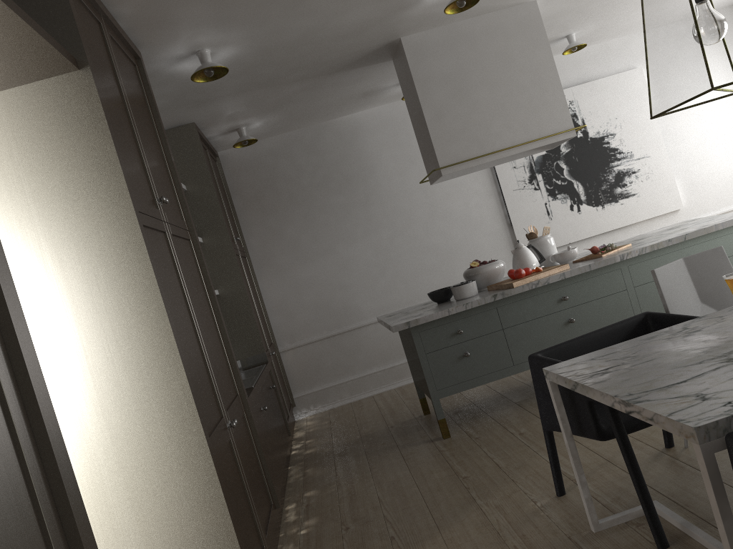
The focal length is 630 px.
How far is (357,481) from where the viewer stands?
3.39 metres

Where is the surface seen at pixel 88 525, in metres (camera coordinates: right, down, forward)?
(-0.46, 0.41, 1.04)

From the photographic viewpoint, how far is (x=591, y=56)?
18.6 ft

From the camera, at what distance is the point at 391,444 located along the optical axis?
3852 mm

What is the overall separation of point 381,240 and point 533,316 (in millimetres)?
2066

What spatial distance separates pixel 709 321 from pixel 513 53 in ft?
7.96

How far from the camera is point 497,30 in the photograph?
3.97 metres

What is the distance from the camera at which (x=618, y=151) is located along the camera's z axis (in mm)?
5633

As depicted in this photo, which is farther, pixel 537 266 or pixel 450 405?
pixel 450 405

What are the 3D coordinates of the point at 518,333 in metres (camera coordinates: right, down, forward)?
(0.88, 0.34, 3.69)

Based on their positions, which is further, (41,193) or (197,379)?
(197,379)

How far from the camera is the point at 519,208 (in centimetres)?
555

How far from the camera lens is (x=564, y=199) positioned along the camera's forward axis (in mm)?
5588

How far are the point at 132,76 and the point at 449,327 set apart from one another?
210cm

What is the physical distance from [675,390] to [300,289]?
411 cm

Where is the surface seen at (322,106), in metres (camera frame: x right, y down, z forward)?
(-0.34, -1.31, 4.94)

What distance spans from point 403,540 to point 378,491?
2.04ft

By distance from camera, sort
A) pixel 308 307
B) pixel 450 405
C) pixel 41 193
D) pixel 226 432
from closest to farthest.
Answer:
pixel 41 193 < pixel 226 432 < pixel 450 405 < pixel 308 307

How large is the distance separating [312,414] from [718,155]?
431cm

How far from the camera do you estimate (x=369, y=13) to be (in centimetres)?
339

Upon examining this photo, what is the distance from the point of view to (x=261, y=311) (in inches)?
208

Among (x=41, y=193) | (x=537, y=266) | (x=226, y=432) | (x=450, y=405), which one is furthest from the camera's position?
(x=450, y=405)

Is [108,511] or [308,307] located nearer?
[108,511]
